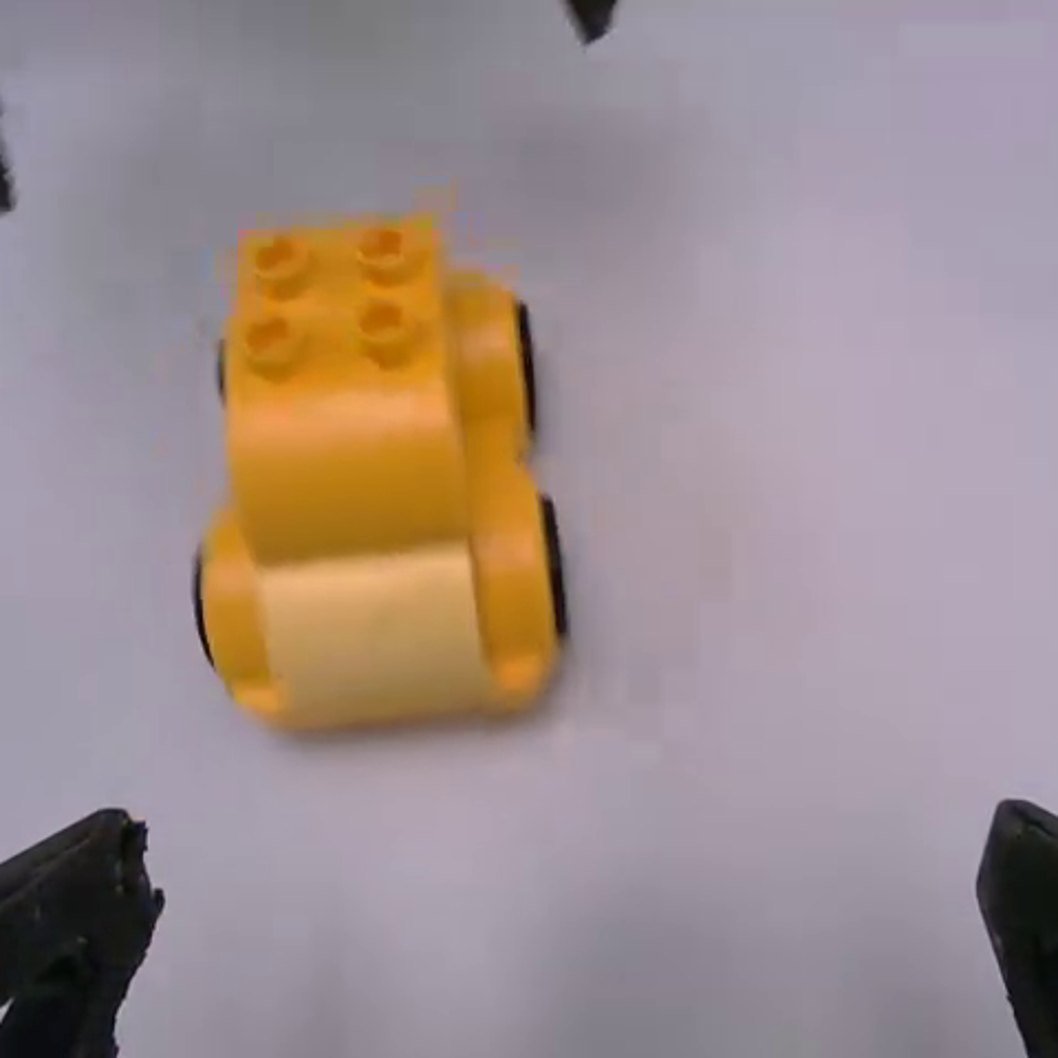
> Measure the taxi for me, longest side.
8.7 cm
